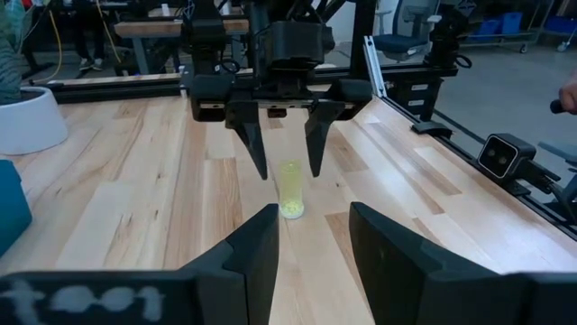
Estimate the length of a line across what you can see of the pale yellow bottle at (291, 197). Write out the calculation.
True size ≈ 6.3 cm
Edges: (291, 160), (291, 218)
Size in the image = 218 - 160 = 58 px
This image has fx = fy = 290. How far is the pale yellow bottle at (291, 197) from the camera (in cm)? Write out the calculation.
Distance = focal length · true size / size in the image = 290 · 6.3 / 58 = 31.5 cm
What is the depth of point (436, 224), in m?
0.31
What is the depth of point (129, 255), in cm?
27.1
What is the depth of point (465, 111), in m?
2.67
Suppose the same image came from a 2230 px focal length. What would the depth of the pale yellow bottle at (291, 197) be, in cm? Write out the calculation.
Distance = focal length · true size / size in the image = 2230 · 6.3 / 58 = 242.2 cm
